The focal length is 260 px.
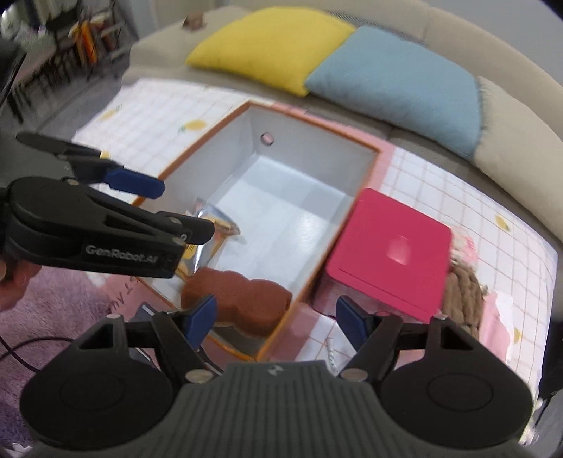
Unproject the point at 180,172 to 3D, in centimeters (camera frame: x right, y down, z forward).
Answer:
(-12.7, -8.4, 32.0)

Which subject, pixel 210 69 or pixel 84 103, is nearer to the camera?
pixel 210 69

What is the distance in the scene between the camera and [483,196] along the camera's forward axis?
432 millimetres

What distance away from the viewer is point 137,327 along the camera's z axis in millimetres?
82

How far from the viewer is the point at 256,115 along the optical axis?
385 millimetres

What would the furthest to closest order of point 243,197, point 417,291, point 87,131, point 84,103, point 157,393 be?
point 84,103, point 87,131, point 243,197, point 417,291, point 157,393

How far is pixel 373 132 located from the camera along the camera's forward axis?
54.5 centimetres

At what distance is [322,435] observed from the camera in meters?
0.038

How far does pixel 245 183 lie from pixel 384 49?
52.4 cm

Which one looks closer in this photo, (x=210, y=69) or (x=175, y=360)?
(x=175, y=360)

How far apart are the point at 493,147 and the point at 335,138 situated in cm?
38.6

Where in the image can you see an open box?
(366,175)

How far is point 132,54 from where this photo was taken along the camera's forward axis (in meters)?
0.765

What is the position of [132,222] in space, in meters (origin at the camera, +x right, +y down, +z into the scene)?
(-0.063, -0.006, 0.103)

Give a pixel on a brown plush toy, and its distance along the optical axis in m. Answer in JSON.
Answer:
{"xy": [239, 296], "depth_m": 0.267}

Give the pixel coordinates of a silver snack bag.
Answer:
(218, 241)

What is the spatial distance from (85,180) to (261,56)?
0.589m

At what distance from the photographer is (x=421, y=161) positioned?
0.467m

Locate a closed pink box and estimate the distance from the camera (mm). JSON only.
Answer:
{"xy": [391, 254], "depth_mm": 240}

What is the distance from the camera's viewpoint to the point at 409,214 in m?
0.262

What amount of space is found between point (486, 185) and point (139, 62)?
122.4cm
